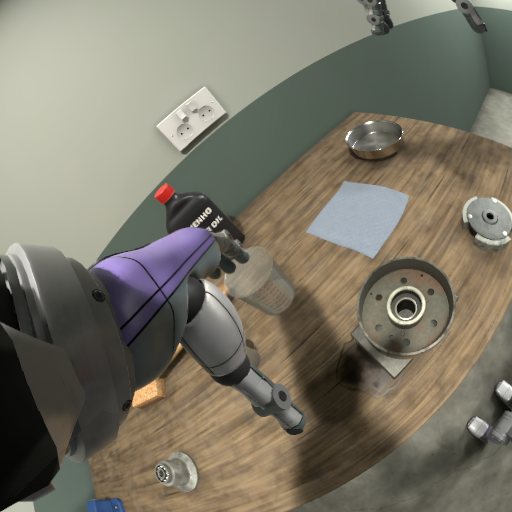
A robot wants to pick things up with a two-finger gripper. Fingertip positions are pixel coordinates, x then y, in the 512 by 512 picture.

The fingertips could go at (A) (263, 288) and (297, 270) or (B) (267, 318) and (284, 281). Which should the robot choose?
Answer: A

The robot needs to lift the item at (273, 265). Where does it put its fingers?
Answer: [[269, 299], [284, 263]]

